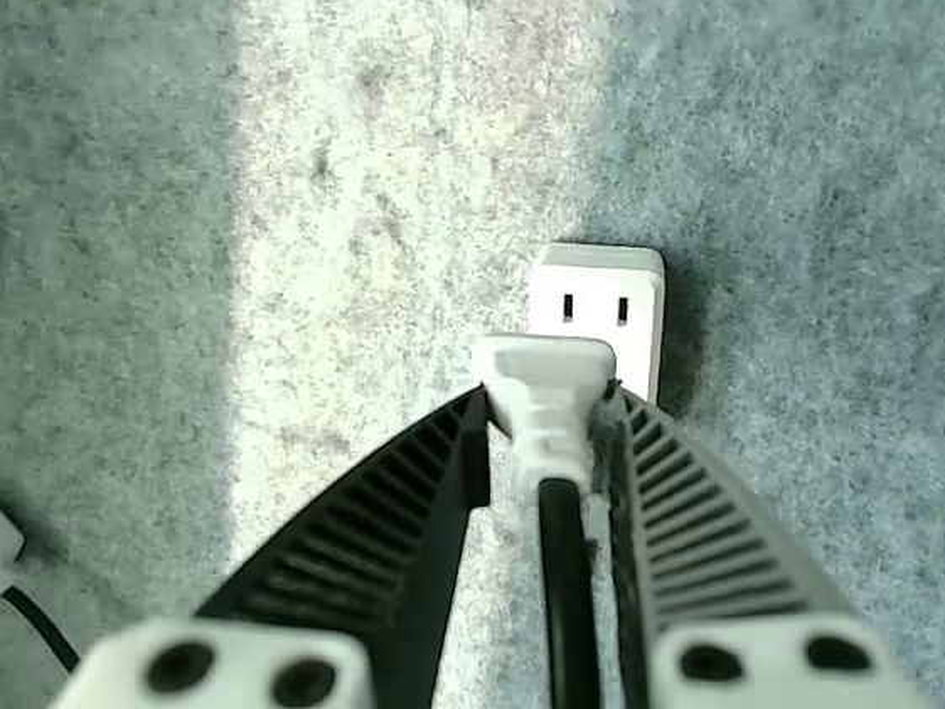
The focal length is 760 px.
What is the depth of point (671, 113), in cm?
17.4
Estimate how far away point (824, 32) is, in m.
0.165
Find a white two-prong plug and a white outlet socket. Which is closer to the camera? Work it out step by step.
White two-prong plug: pixel (544, 381), depth ~ 13.0 cm
White outlet socket: pixel (597, 300), depth ~ 16.7 cm
Comparison: 13.0 < 16.7
Closer: white two-prong plug
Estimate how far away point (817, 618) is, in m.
0.078
